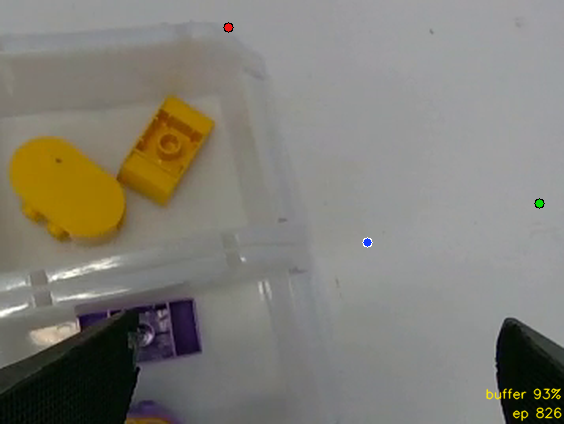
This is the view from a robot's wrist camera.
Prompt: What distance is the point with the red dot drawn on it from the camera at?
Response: Approximately 42.1 cm

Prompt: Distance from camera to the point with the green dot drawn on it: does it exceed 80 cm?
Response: No

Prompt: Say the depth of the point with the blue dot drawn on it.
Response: Approximately 41.6 cm

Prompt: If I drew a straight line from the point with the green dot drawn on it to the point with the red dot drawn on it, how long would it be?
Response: Approximately 26.0 cm

